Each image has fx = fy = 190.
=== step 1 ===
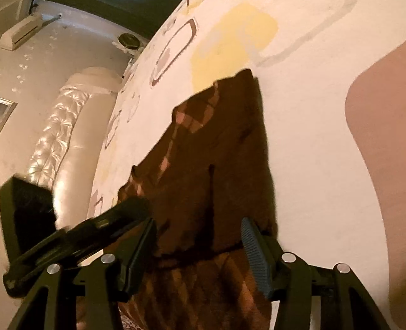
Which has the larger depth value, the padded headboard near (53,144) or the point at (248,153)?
The padded headboard near (53,144).
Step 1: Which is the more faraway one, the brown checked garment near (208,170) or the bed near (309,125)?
The brown checked garment.
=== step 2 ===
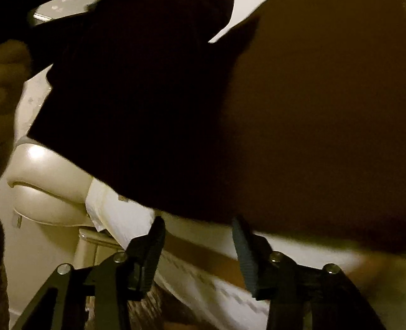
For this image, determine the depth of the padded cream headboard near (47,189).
~79.4 cm.
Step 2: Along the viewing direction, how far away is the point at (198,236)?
~15.8 cm.
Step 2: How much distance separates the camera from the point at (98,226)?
~89.0 cm.
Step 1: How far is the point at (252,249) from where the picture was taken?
~9.0 cm.
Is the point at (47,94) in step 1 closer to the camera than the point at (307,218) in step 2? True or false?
False.
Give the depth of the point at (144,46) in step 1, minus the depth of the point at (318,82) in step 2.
204.4 cm.
